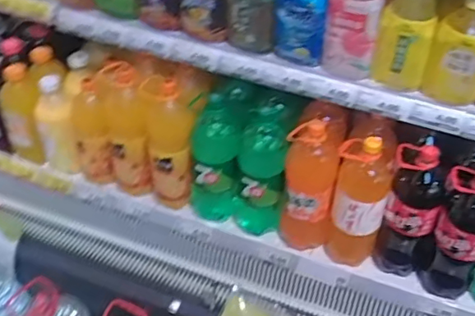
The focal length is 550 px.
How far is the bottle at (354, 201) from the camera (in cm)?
110.2
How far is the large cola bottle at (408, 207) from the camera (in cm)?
109.3
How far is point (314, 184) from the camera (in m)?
1.082
